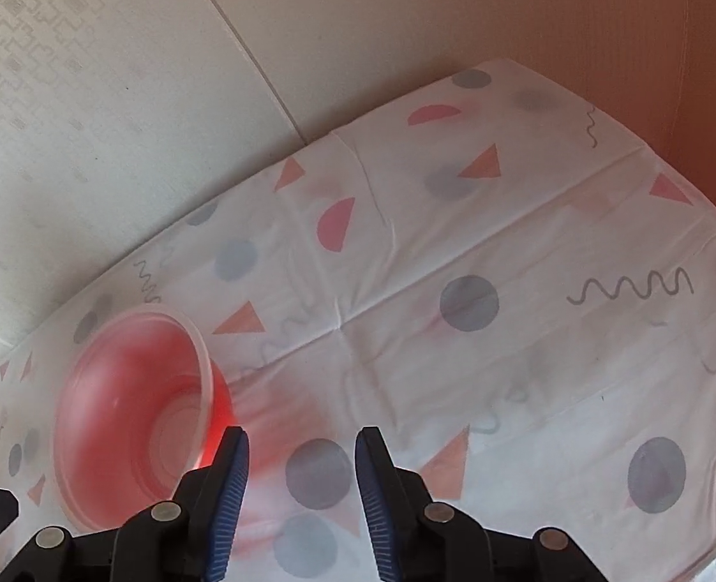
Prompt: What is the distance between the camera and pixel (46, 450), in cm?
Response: 21.7 cm

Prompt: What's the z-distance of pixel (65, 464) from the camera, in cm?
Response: 14.4 cm

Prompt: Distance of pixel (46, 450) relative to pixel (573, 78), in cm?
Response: 67.1 cm

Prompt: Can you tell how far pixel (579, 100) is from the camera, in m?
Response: 0.219 m

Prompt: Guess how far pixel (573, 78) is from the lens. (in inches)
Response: 15.2 in

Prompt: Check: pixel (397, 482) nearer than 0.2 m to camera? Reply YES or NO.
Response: YES

